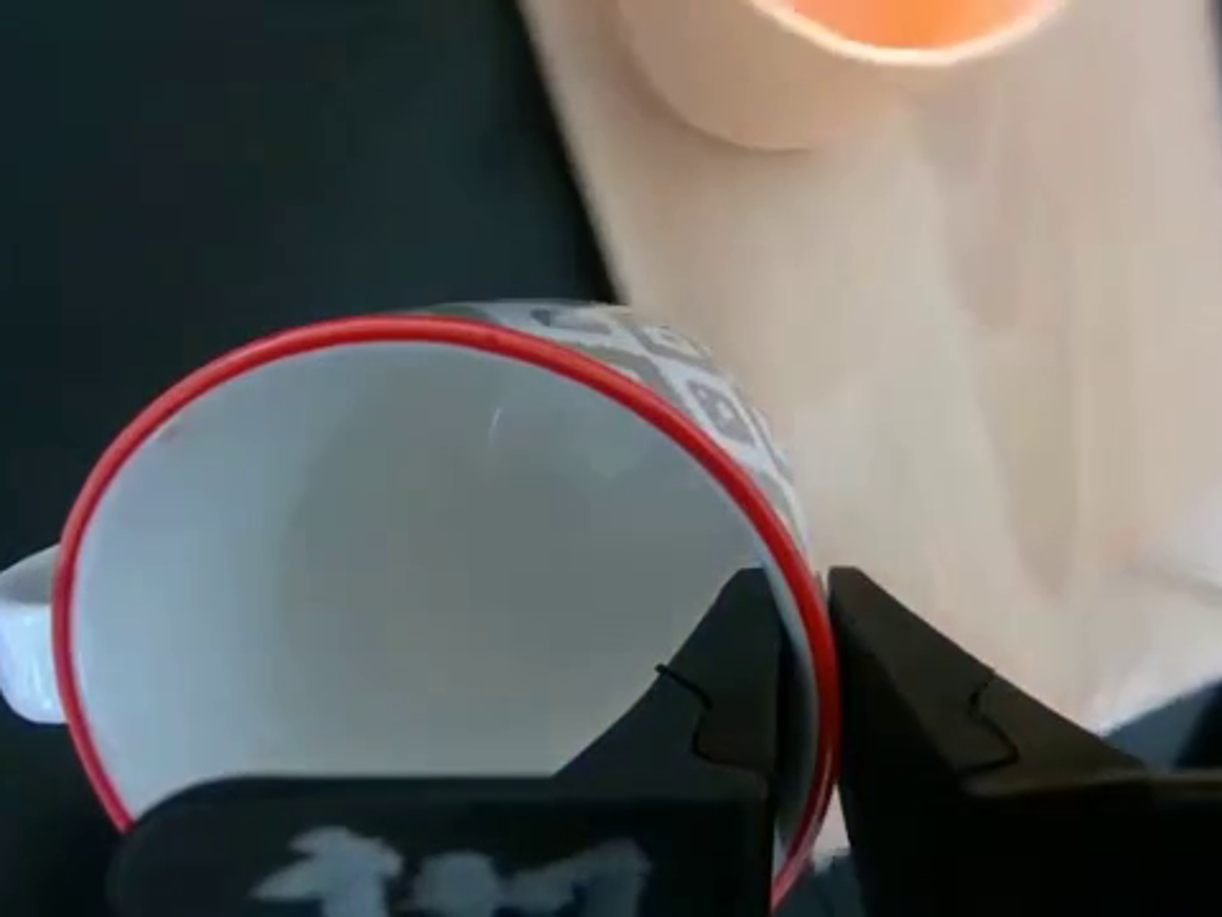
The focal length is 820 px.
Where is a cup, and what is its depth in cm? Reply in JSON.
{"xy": [421, 520], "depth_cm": 12.5}
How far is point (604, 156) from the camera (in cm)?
21.3
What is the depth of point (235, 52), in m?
0.229
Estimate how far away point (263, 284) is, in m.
0.239
